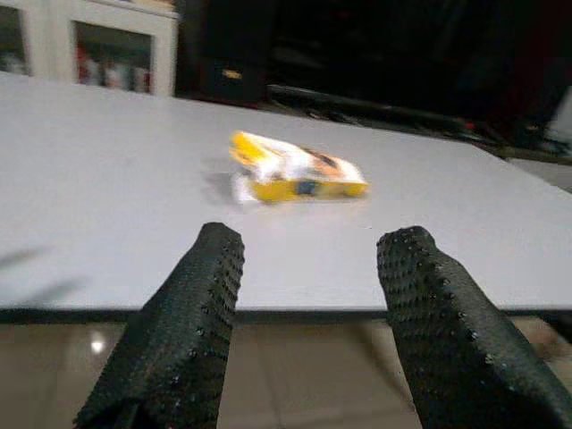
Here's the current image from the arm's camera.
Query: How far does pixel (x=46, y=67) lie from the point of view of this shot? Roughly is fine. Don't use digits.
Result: One thousand one hundred seventy-nine millimetres.
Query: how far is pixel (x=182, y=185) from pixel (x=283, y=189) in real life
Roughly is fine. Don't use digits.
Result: One hundred twenty-four millimetres.
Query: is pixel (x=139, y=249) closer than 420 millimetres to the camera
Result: Yes.
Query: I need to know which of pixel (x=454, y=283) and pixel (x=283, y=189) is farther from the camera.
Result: Pixel (x=283, y=189).
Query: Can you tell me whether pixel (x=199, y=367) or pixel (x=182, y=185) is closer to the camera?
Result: Pixel (x=199, y=367).
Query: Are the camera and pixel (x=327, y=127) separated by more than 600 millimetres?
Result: Yes.
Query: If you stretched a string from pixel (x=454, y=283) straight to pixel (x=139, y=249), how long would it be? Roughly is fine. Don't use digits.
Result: Two hundred ninety-three millimetres.
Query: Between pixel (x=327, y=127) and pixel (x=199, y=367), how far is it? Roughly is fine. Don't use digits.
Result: Eight hundred fifty-nine millimetres.
